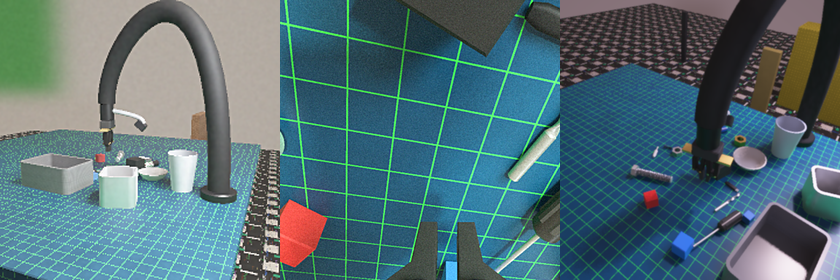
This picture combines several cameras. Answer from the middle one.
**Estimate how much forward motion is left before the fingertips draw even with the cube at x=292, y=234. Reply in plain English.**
3.8 centimeters more.

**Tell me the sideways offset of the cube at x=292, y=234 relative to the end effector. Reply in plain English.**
Probably 9.3 centimeters left.

